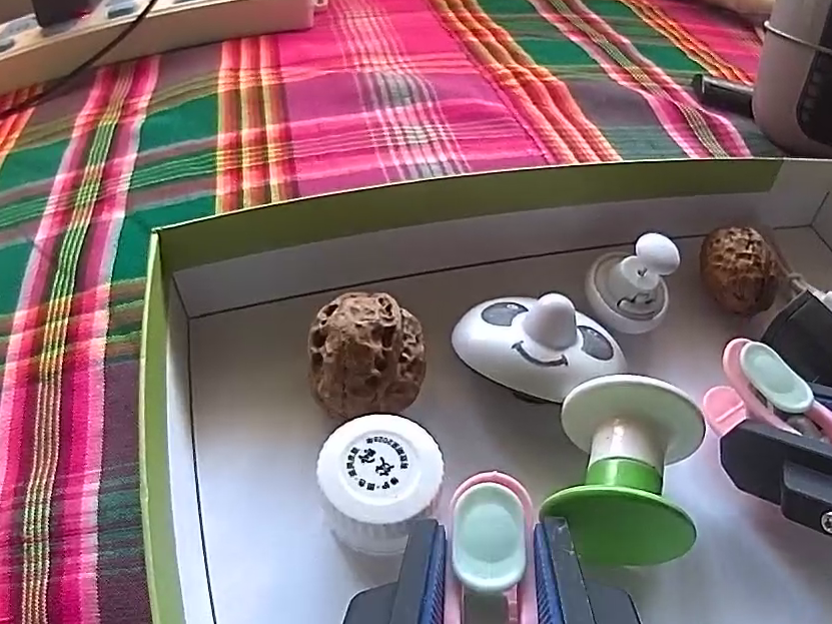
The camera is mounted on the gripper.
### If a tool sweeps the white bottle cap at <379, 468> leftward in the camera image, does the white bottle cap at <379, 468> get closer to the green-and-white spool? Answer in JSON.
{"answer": "no"}

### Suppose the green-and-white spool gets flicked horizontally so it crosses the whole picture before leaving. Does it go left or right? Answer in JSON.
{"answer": "left"}

